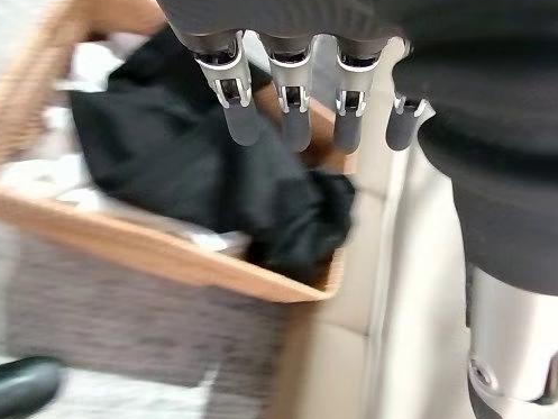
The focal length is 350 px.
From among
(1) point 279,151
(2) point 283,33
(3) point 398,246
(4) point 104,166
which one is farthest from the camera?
(3) point 398,246

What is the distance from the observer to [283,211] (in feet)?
1.322

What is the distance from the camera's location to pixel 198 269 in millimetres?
422

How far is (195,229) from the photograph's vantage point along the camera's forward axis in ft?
1.218

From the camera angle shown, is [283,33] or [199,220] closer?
[283,33]

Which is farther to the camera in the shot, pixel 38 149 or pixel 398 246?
pixel 398 246

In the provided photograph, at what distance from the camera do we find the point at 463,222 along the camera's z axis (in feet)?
0.211

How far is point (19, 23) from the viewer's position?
1.835 feet

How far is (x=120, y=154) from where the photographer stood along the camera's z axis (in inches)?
14.07

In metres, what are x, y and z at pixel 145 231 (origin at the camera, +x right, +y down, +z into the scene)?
(-0.122, 0.021, 0.337)

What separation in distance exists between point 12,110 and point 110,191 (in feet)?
0.381

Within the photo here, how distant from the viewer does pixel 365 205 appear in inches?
19.85

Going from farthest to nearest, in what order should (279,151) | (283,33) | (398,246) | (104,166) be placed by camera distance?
(398,246), (279,151), (104,166), (283,33)

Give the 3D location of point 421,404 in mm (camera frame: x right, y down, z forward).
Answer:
(156, 214, 363)

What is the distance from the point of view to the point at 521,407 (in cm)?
7.2

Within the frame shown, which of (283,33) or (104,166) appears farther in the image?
(104,166)

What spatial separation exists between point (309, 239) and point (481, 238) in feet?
1.177

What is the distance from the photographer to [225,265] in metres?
0.382

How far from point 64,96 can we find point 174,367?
1.263 feet

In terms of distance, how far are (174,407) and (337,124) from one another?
51.0 cm

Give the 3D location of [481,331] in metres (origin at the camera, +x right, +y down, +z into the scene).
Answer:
(0.044, 0.027, 0.071)

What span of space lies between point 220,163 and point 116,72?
162 millimetres
